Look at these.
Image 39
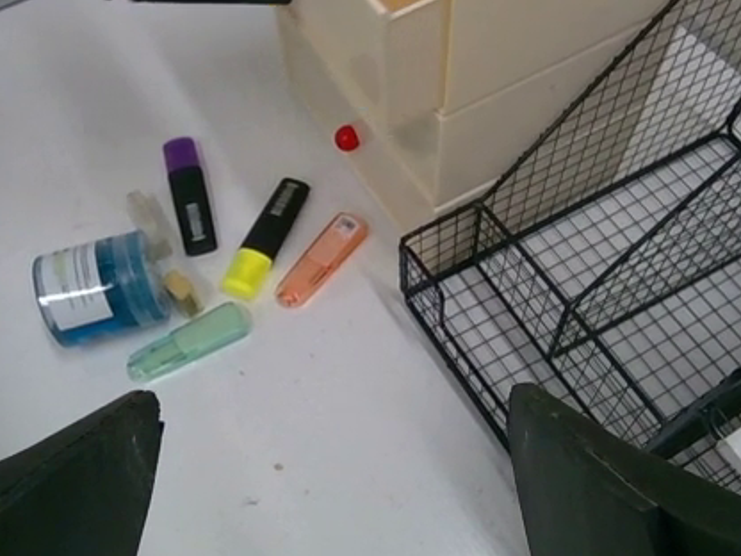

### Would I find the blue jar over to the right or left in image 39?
left

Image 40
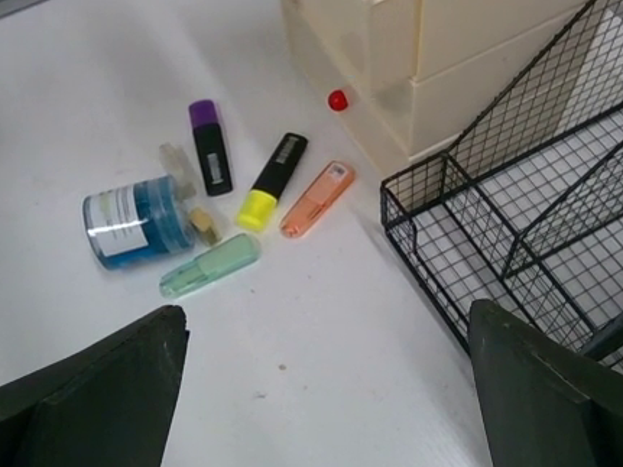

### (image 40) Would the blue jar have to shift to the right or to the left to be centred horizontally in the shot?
right

